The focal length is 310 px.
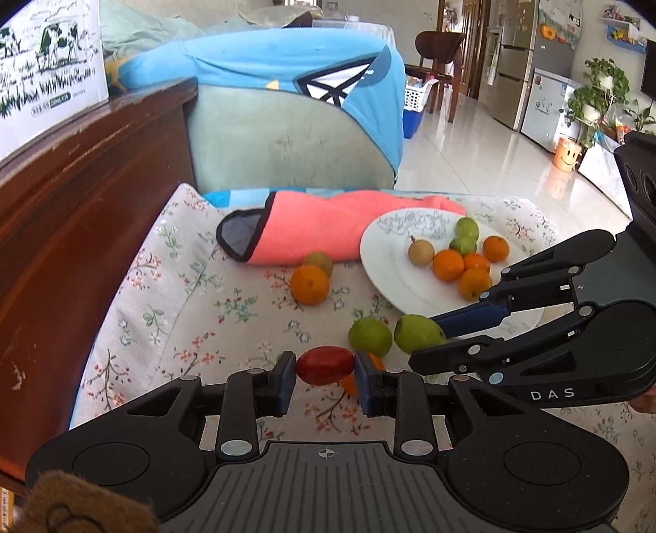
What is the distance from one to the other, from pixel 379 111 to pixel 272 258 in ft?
0.856

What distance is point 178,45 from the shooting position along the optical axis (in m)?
0.321

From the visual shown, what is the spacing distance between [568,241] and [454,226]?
0.198 meters

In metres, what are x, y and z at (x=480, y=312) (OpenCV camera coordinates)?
(0.097, 0.028, 0.177)

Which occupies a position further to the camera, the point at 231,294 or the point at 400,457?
the point at 231,294

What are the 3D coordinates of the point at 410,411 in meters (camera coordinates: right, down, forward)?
(0.023, 0.039, 0.076)

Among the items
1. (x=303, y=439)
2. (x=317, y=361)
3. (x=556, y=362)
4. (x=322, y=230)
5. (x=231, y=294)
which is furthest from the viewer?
(x=322, y=230)

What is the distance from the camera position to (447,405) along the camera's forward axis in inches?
3.52

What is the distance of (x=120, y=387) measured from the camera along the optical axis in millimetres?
176

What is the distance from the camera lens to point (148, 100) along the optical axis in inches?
9.11

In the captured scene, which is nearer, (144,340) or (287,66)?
(144,340)

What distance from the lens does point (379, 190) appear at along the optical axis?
471 millimetres

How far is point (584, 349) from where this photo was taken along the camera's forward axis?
93 mm

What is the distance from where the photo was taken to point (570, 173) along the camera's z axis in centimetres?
180.6

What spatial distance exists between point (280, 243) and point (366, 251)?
0.273 feet

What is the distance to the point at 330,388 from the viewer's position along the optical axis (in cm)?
20.6

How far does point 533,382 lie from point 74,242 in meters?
0.293

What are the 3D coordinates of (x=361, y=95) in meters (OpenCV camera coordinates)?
(0.045, -0.233, 0.373)

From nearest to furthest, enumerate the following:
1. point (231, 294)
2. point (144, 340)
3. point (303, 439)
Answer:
point (303, 439), point (144, 340), point (231, 294)

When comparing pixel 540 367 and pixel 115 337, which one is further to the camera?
pixel 115 337

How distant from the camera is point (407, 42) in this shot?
310.5 cm

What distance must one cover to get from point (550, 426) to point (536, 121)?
315.7cm

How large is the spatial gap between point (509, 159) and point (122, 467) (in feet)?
7.369
